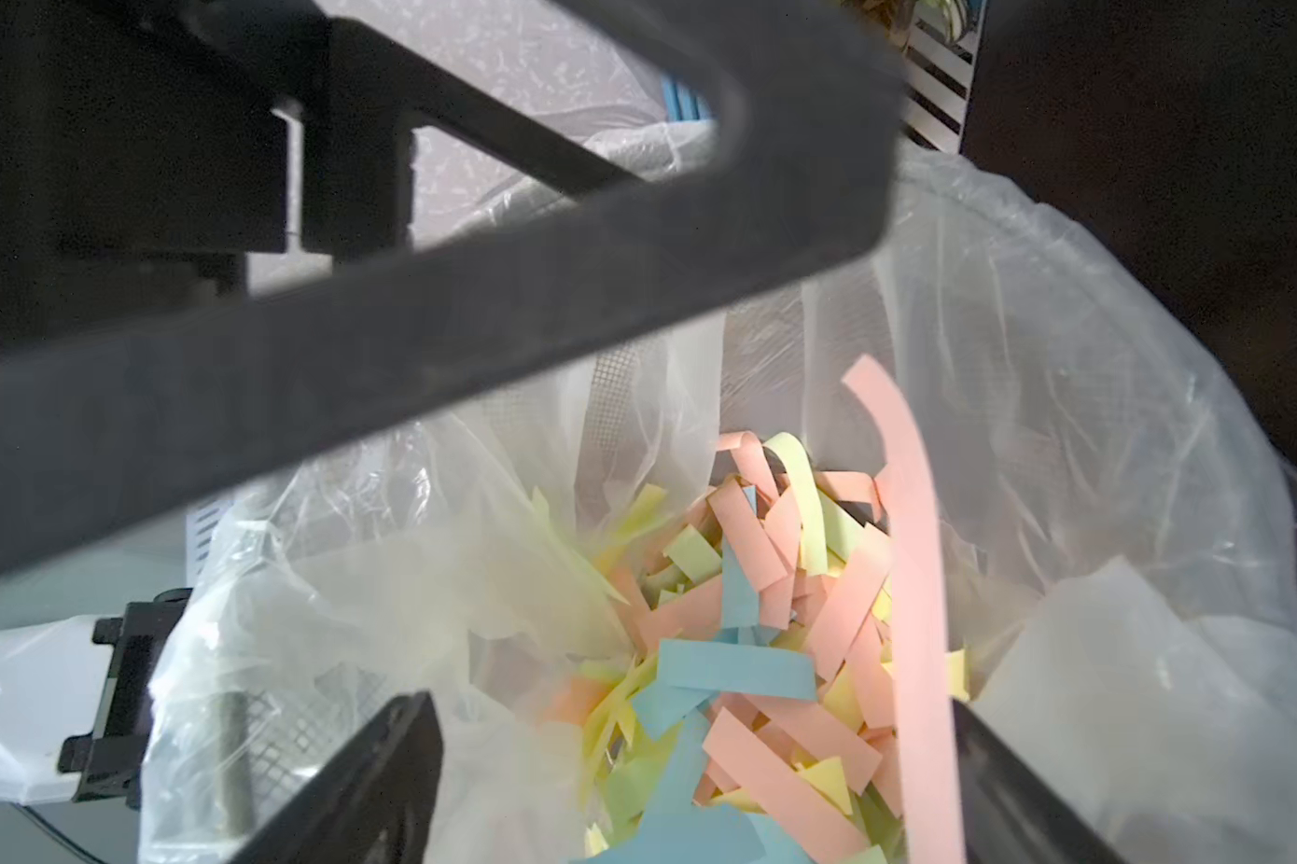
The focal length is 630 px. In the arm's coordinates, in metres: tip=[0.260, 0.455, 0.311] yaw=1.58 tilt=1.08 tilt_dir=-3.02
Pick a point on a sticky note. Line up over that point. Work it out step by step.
Sticky note: at (756, 671)
Spot straight below the gripper: (777, 788)
Gap right in the image ≈ -0.007 m
Gap up in the image ≈ 0.043 m
Image right, in the arm's axes = (cos(yaw), sin(yaw)) = (cos(1.58), sin(1.58)) = (-0.009, 1.000)
Image up, in the arm's axes = (-sin(yaw), cos(yaw)) = (-1.000, -0.009)
Move = gap right × image right + gap up × image up = -0.007 × (-0.009, 1.000) + 0.043 × (-1.000, -0.009) = (-0.043, -0.007) m
New position = tip + move = (0.260, 0.455) + (-0.043, -0.007) = (0.217, 0.448) m
Length of the move = √((-0.043)² + (-0.007)²) = 0.044 m
Lined up before moving (within 0.02 m)? 0.044 ≥ 0.02, so no
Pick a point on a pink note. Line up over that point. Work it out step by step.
Pink note: at (812, 725)
Spot straight below the gripper: (777, 788)
Gap right in the image ≈ 0.017 m
Gap up in the image ≈ 0.022 m
Image right, in the arm's axes = (cos(yaw), sin(yaw)) = (cos(1.58), sin(1.58)) = (-0.009, 1.000)
Image up, in the arm's axes = (-sin(yaw), cos(yaw)) = (-1.000, -0.009)
Move = gap right × image right + gap up × image up = 0.017 × (-0.009, 1.000) + 0.022 × (-1.000, -0.009) = (-0.022, 0.017) m
New position = tip + move = (0.260, 0.455) + (-0.022, 0.017) = (0.238, 0.472) m
Length of the move = √((-0.022)² + 0.017²) = 0.028 m
Lined up before moving (within 0.02 m)? 0.028 ≥ 0.02, so no
